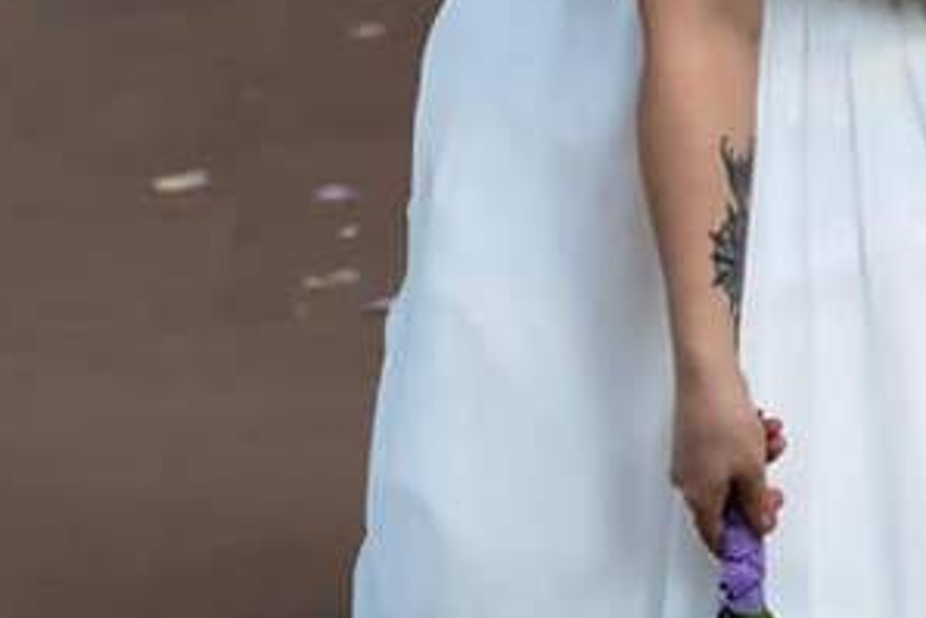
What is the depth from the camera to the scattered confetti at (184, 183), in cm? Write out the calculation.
Opposite edges: (150, 188), (210, 177)
True size across the line of sight ≈ 9.0 cm
Size in pixels = √((210 - 150)² + (188 - 177)²) = 61 px
Focal length ≈ 5470 px
Distance from the camera = focal length · true size / size in pixels = 5470 · 9.0 / 61 = 807.0 cm
